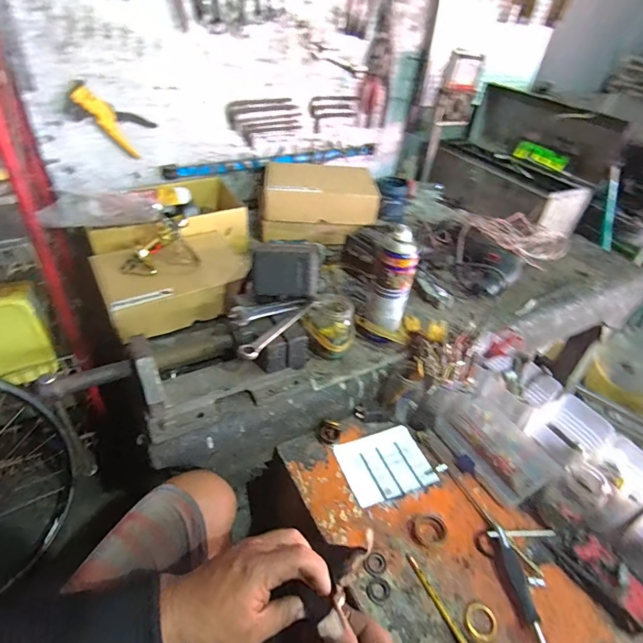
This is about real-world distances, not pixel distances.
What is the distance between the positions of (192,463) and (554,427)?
24.01 inches

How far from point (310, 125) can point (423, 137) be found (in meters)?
0.48

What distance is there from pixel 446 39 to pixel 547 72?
0.61 metres

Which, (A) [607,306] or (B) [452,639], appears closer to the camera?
(B) [452,639]

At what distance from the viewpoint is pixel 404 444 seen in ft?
2.25

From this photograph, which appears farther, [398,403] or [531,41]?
[531,41]

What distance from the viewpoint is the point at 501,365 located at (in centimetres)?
74.9

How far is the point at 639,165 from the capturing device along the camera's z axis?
1.39m

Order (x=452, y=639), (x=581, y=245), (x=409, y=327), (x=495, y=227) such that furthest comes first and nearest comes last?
(x=581, y=245) > (x=495, y=227) > (x=409, y=327) > (x=452, y=639)

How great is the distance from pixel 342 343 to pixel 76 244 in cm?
76.7

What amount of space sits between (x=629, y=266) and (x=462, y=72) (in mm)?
690

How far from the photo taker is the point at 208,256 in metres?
0.81

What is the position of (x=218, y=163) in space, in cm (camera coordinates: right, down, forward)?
(-26.6, -40.5, 103.4)

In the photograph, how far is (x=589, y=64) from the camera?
1.58 metres

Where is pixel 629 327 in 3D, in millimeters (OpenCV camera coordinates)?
(1353, 26, 1782)

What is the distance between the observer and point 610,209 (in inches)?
44.33

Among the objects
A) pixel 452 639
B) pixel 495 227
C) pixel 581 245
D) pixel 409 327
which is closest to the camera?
pixel 452 639

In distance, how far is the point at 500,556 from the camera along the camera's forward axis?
545 millimetres

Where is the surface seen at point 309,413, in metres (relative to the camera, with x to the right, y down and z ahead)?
(-0.021, 0.155, 0.670)

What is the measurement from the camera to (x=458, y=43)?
1.19 m

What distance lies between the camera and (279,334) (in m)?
0.62

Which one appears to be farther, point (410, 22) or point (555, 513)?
point (410, 22)

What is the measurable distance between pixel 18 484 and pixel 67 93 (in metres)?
0.95
